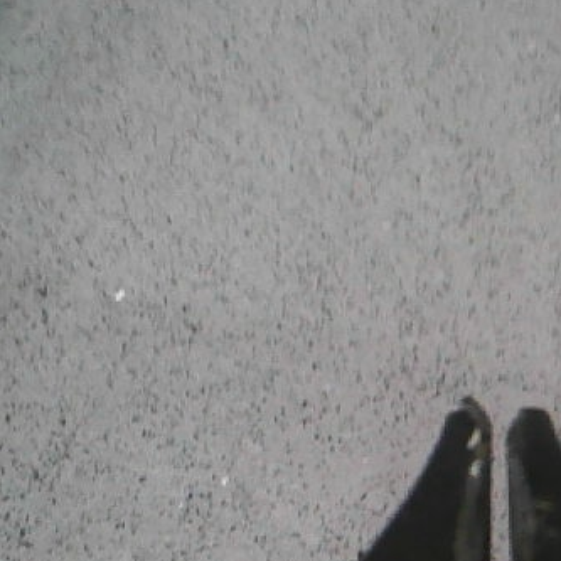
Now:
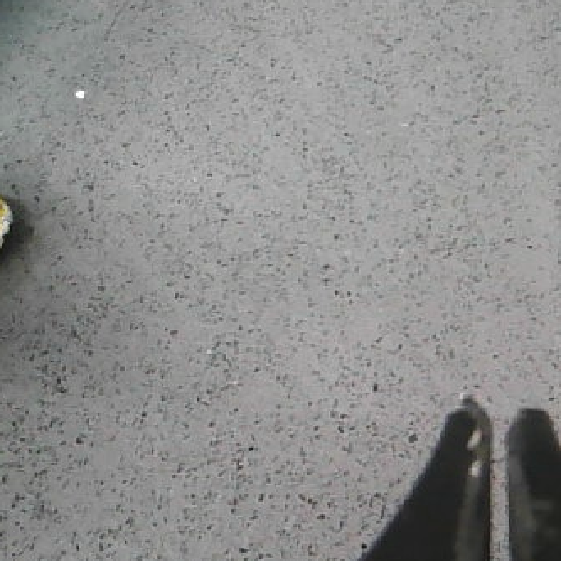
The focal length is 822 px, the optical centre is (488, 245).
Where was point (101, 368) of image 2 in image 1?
[70, 518]
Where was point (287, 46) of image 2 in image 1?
[254, 116]
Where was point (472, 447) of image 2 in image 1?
on the gripper
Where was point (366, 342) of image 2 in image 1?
[352, 498]
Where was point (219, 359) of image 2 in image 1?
[195, 513]
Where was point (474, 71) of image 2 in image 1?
[463, 158]
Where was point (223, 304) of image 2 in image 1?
[196, 445]
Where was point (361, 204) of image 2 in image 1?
[342, 325]
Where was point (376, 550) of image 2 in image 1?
on the gripper
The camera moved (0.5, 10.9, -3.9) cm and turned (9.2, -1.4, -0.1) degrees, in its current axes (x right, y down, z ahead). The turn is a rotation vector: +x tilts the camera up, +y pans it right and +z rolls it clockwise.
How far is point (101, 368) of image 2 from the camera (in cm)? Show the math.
Match in image 1: (70, 518)
Lens distortion: small
Without the rotation = (70, 518) rotated by (-9.2, 1.4, 0.1) degrees = (66, 669)
Shift in y = 669 − 368 = 301 px
Pixels from centre = 669 − 245 = 424 px
Depth = (focal length × move down − pixels from centre × move ahead) ÷ shift = (822 × 10.9 − 424 × (-3.9)) ÷ 301 = (8959.8 − (-1653.6)) ÷ 301 = 10613.4 ÷ 301 = 35.3 cm
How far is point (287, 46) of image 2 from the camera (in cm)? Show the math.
Match in image 1: (254, 116)
Lens distortion: small
Without the rotation = (254, 116) rotated by (-9.2, 1.4, 0.1) degrees = (278, 249)
Shift in y = 249 − 46 = 203 px
Pixels from centre = 249 − 245 = 4 px
Depth = (focal length × move down − pixels from centre × move ahead) ÷ shift = (822 × 10.9 − 4 × (-3.9)) ÷ 203 = (8959.8 − (-15.6)) ÷ 203 = 8975.4 ÷ 203 = 44.2 cm
